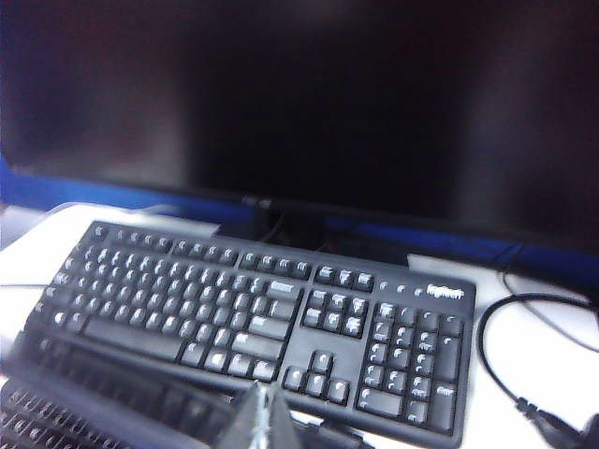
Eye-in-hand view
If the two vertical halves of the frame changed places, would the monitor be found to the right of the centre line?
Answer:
no
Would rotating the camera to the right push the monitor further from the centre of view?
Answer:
no
